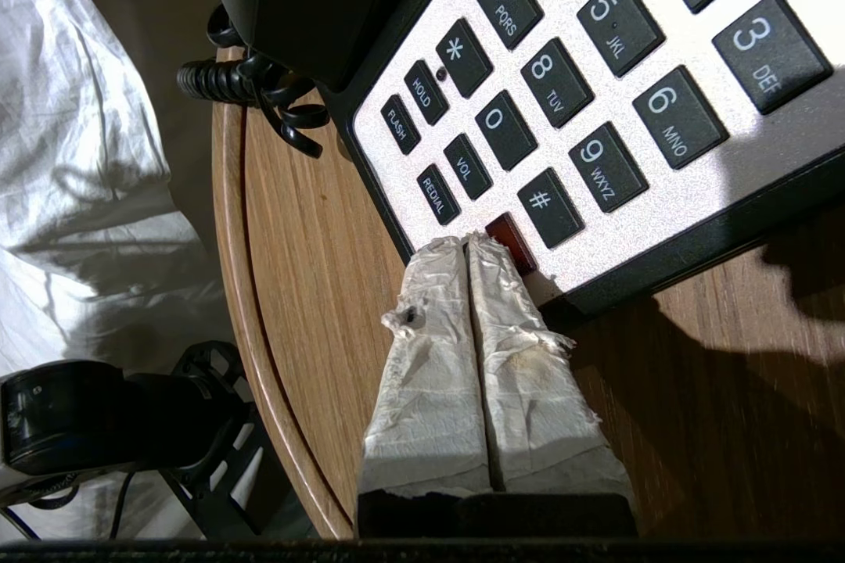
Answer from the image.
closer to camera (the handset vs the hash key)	The hash key.
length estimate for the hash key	1.5 cm.
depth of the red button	11.6 cm.
